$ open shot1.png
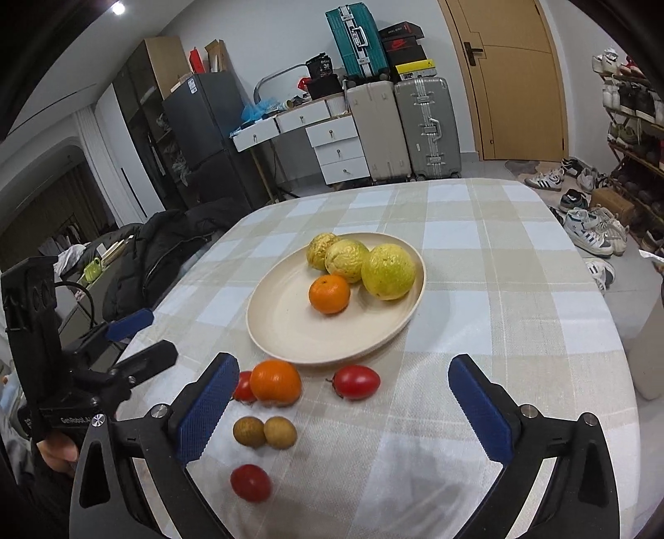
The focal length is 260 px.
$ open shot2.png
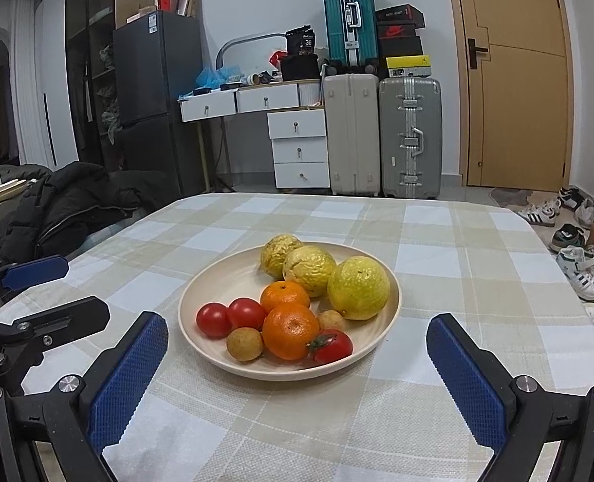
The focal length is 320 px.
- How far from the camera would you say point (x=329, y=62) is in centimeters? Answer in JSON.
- {"estimate_cm": 199.8}
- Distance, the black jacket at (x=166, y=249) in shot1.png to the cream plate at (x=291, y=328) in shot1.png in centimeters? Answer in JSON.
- {"estimate_cm": 80.6}
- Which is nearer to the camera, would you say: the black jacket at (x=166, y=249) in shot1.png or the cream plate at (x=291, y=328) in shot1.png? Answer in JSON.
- {"estimate": "cream plate"}
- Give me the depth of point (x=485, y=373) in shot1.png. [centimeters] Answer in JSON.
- {"estimate_cm": 19.6}
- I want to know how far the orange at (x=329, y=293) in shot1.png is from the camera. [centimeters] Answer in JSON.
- {"estimate_cm": 28.6}
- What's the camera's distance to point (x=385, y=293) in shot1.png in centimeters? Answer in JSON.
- {"estimate_cm": 26.8}
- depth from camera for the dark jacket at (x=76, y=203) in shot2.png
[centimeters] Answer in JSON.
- {"estimate_cm": 80.2}
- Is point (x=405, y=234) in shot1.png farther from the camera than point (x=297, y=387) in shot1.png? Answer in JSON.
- {"estimate": true}
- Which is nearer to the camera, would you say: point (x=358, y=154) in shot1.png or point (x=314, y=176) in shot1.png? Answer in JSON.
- {"estimate": "point (x=358, y=154) in shot1.png"}
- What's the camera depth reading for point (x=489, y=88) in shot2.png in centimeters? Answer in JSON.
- {"estimate_cm": 234.5}
